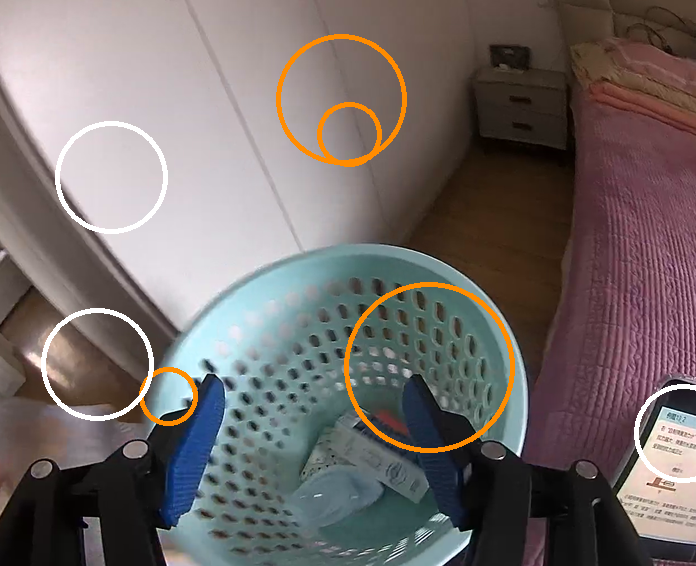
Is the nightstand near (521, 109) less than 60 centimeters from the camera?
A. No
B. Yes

A

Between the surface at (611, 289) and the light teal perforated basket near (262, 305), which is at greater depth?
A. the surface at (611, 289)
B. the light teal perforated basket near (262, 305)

A

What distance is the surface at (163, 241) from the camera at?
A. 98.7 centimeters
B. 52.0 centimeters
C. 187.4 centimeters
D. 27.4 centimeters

B

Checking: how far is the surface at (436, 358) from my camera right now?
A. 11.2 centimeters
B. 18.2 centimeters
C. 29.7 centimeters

C

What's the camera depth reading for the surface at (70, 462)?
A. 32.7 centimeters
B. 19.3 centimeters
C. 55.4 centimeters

B

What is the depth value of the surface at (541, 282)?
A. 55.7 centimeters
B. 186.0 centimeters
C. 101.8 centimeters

C

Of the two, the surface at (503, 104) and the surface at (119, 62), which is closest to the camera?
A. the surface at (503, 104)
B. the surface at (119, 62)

B

